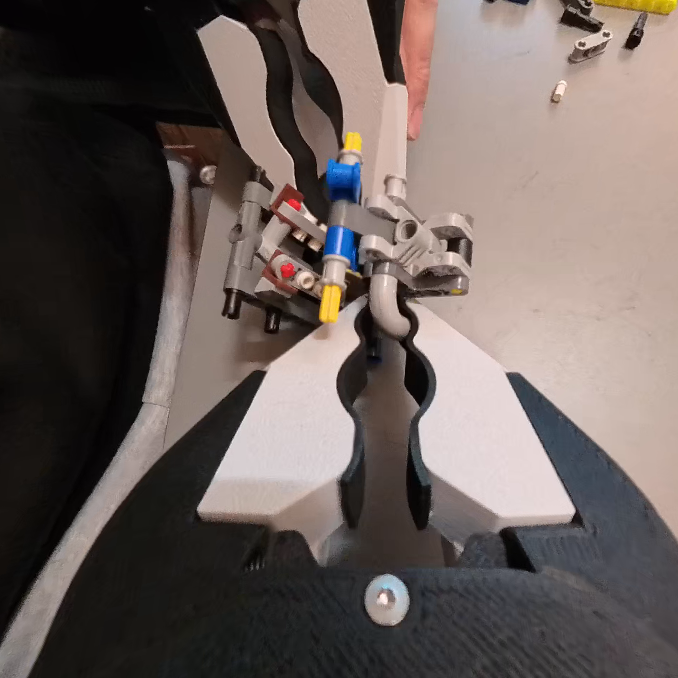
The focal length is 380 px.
whats closer to the camera the spot at pixel [575, 88] or the spot at pixel [544, 475]
Answer in JSON.
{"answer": "spot at pixel [544, 475]"}
is the spot at pixel [31, 491] further away than 30 centimetres from cam
Answer in JSON.
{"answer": false}
The spot at pixel [196, 327] vs the spot at pixel [1, 74]: is the first one farther from the camera? Answer in JSON.
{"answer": false}
Could you work out the distance between the spot at pixel [449, 274] and the spot at pixel [1, 74], in cm? Answer in JSON.
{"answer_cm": 36.8}
Give me the range from the camera to the spot at pixel [676, 444]. Answer in cm. Answer in JSON.
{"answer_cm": 13.9}
Depth of the spot at pixel [449, 274] from the viewer, in cm? Answer in JSON.
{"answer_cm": 12.1}
